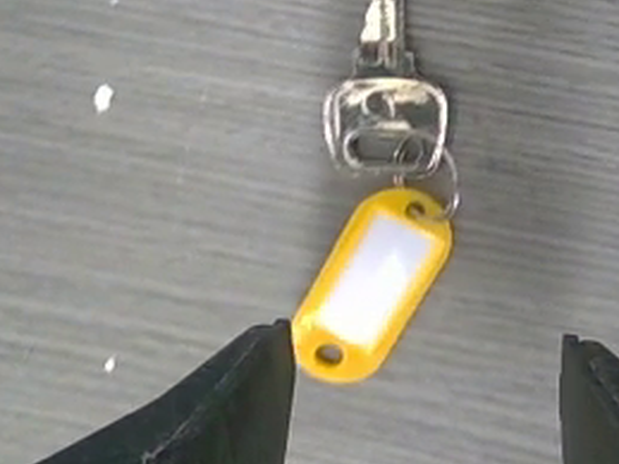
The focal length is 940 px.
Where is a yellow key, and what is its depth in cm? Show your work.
Location: (390, 254)
Endpoints: (328, 261), (415, 311)
Size in the image = √((415 - 328)² + (311 - 261)²) = 100 px
Actual size ≈ 2.1 cm
Distance from the camera = focal length · actual size / size in the image = 940 · 2.1 / 100 = 19.7 cm
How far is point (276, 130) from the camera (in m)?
0.195
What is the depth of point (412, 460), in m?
0.216
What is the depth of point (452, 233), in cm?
19.7
